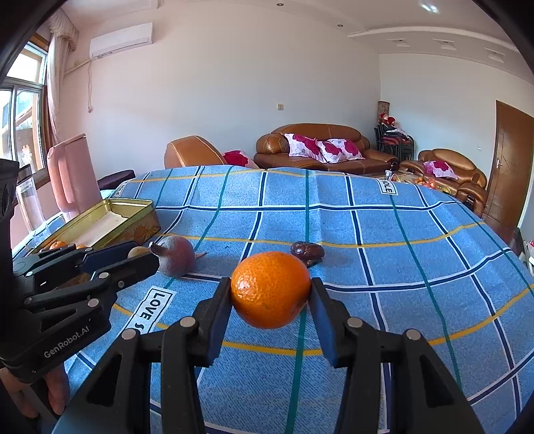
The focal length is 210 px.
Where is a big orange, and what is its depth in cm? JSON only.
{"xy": [271, 289], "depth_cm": 9.4}
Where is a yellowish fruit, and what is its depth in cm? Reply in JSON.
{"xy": [136, 251], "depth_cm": 13.4}
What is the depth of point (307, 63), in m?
2.281
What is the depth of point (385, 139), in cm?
299.8
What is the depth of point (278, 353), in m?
0.144
